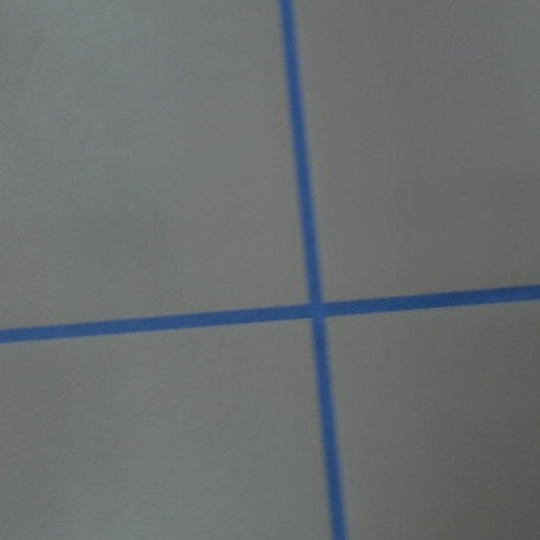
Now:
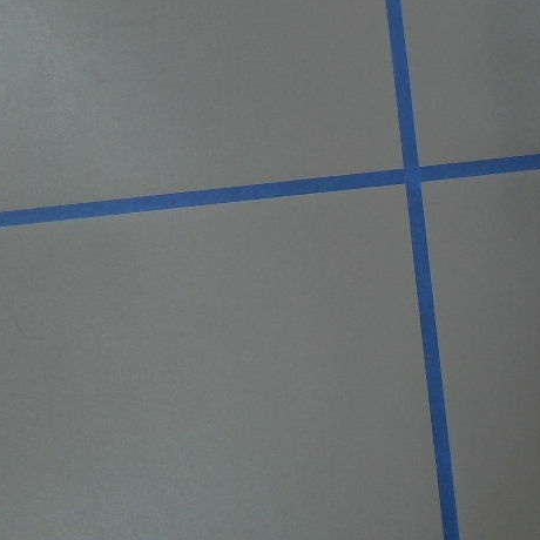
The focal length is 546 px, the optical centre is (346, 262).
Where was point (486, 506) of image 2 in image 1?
out of view
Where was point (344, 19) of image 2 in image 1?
[260, 159]
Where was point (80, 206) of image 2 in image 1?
[16, 329]
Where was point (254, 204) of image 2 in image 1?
[172, 332]
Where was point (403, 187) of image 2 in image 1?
[309, 320]
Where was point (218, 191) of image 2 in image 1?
[140, 319]
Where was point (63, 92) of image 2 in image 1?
[7, 223]
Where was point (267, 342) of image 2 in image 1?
[179, 464]
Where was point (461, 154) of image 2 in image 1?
[367, 289]
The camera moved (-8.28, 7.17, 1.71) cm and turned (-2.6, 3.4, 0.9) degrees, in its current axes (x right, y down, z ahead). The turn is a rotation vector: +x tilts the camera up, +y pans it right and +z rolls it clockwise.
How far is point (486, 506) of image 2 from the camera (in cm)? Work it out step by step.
In image 1: out of view, so can't triangulate
Depth ≈ 35.0 cm
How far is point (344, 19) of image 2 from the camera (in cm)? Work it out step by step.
In image 1: (260, 159)
Lens distortion: small
With the camera's turn undone = (260, 159) rotated by (2.6, -3.4, -0.9) degrees = (224, 133)
Shift in x = 224 - 344 = -120 px
Pixels from centre = 224 - 346 = -122 px
Depth = (focal length · move right - pixels from centre · move ahead) / shift = (546 · (-8.28) - (-122) · 1.71) / (-120) = (-4520.88 - (-208.62)) / (-120) = -4312.26 / (-120) = 35.9 cm
